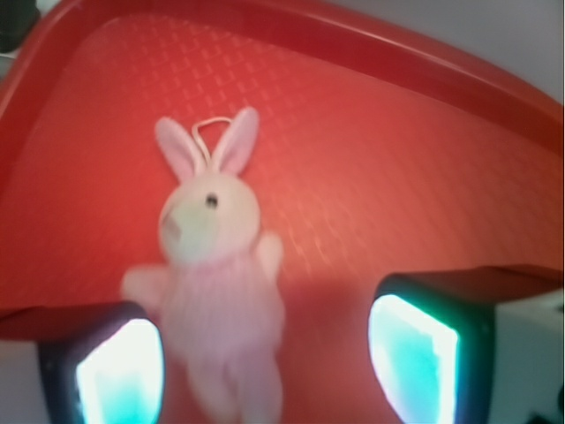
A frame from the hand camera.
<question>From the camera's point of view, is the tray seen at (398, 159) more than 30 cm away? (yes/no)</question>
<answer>No</answer>
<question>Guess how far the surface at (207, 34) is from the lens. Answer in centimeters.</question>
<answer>Maybe 13.4 cm.</answer>
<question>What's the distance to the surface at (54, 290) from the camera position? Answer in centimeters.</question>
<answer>Close to 11.4 cm.</answer>
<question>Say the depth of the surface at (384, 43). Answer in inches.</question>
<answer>Around 4.7 in.</answer>
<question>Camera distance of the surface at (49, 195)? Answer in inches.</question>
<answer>I'd estimate 4.8 in.</answer>
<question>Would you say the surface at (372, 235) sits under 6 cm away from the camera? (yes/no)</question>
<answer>No</answer>
